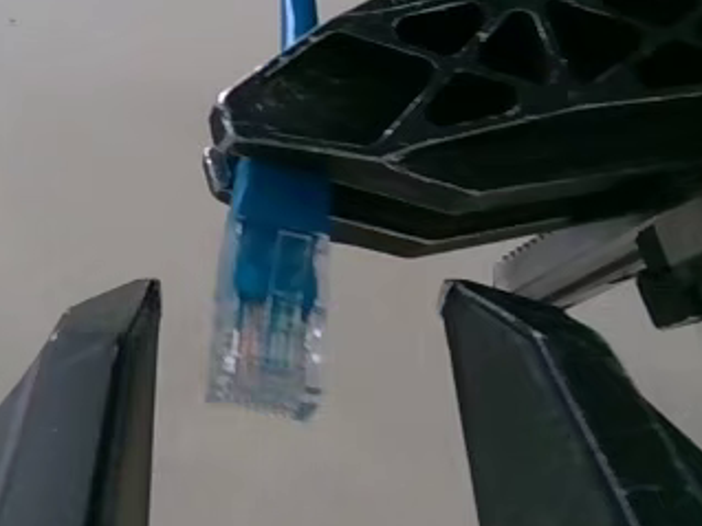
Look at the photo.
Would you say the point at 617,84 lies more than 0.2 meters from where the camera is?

No.

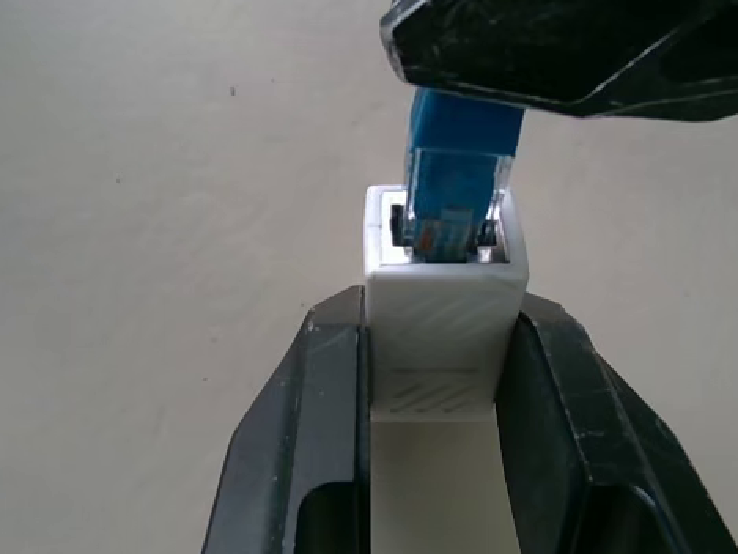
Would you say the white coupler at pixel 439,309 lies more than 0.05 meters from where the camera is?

Yes.

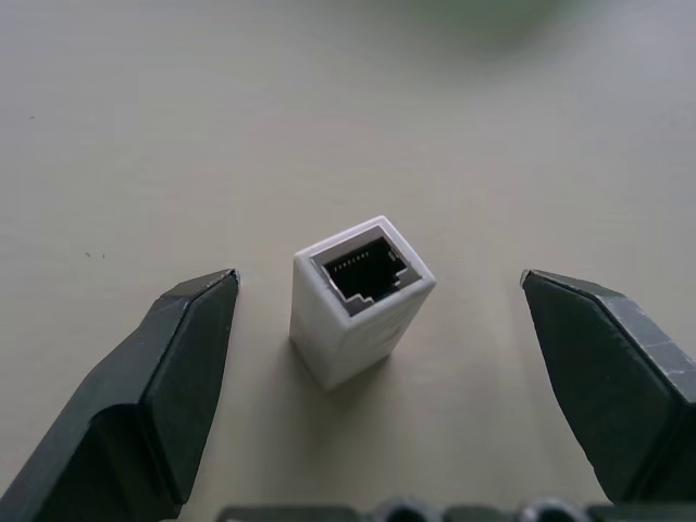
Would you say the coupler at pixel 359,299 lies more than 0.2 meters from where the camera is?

No.

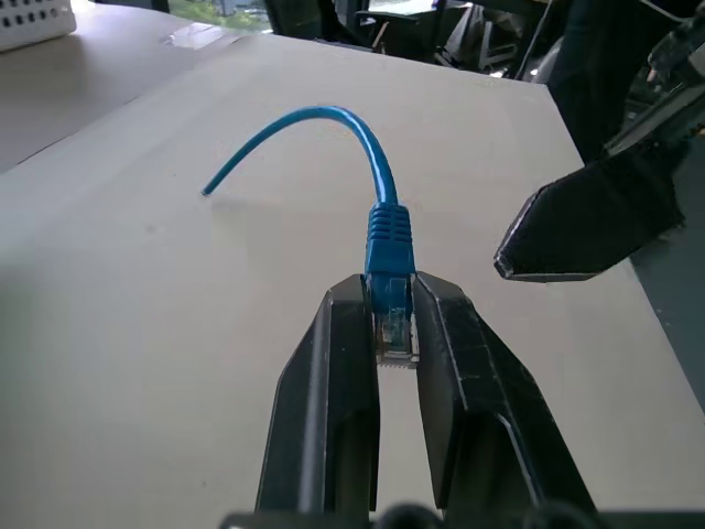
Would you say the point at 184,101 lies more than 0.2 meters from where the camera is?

Yes.

